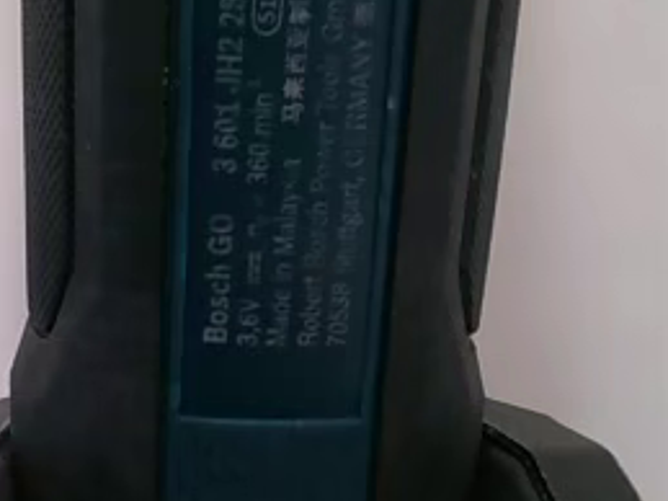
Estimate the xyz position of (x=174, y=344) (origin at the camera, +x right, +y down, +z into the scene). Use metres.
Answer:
(-0.011, 0.006, 0.067)

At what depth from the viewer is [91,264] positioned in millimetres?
68

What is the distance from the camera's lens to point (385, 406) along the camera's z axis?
7.0 cm

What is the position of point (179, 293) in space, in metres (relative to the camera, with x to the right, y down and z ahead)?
(-0.010, 0.003, 0.066)

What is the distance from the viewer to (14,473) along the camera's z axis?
0.253 ft

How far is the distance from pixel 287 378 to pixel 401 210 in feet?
0.043

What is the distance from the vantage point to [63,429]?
72 millimetres

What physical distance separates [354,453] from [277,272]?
1.4 cm

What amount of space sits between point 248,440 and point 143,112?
0.023 meters

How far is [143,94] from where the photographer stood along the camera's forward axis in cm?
6.4

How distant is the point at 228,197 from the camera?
6.5 cm

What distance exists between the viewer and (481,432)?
8.2 centimetres

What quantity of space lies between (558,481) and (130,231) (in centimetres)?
3.6

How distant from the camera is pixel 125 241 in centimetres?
6.6

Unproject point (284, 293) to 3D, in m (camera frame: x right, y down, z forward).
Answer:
(-0.003, 0.003, 0.067)

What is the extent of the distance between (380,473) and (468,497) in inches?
0.49

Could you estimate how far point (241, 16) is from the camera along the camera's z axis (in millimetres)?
63
